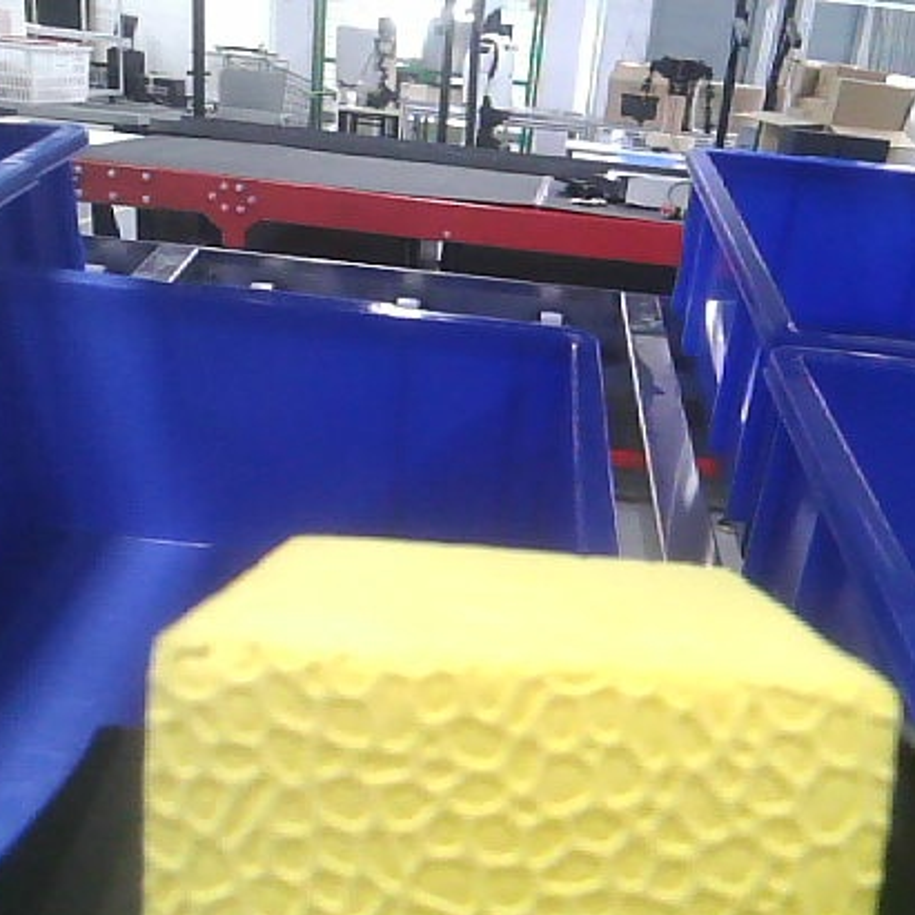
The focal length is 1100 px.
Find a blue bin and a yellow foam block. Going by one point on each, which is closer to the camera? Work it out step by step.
Blue bin: at (63, 450), depth ≈ 69.3 cm
Yellow foam block: at (493, 807), depth ≈ 8.2 cm
Compare the depths: 8.2 < 69.3
Closer to the camera: yellow foam block
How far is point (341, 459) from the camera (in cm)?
68.1
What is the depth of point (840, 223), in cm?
114.9
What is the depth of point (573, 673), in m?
0.080
